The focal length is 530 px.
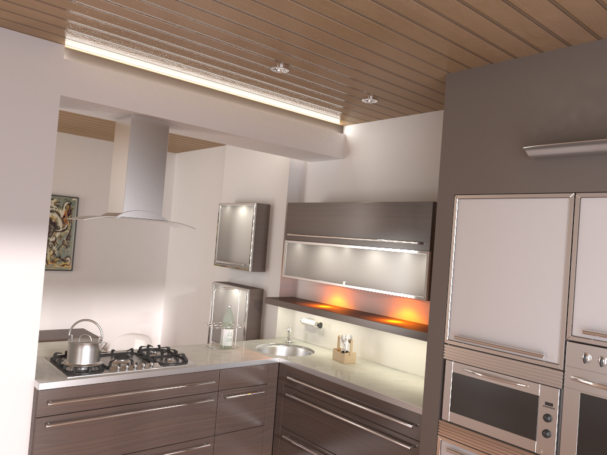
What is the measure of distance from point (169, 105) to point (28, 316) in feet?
4.75

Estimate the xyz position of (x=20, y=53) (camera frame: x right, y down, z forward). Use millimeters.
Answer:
(-1451, -892, 2695)

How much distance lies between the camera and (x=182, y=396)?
3274 mm

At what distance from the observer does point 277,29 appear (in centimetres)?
240

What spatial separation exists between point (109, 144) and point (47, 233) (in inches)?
133

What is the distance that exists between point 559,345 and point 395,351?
153 centimetres

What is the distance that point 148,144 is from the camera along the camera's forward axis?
10.6 feet

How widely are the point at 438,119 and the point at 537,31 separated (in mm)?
1353

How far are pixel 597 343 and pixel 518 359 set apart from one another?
35cm

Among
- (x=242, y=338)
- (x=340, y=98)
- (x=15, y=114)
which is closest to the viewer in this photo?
(x=15, y=114)

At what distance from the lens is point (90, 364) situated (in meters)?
2.97

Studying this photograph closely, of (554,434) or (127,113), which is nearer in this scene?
(554,434)

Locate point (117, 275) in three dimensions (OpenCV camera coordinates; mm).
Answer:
(-2134, 555, 6036)

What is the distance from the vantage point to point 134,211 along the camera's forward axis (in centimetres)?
318

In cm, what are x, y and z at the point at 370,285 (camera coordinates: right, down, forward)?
(45, 39, 349)

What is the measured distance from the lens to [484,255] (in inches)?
101

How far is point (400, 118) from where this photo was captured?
12.5ft

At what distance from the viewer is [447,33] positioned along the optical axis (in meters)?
2.29

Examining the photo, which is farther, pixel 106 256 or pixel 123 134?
pixel 106 256

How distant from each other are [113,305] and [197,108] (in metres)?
3.47

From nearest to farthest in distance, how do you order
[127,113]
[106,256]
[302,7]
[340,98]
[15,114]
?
[302,7], [15,114], [127,113], [340,98], [106,256]

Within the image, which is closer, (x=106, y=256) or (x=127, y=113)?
(x=127, y=113)

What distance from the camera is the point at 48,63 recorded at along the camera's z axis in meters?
2.78
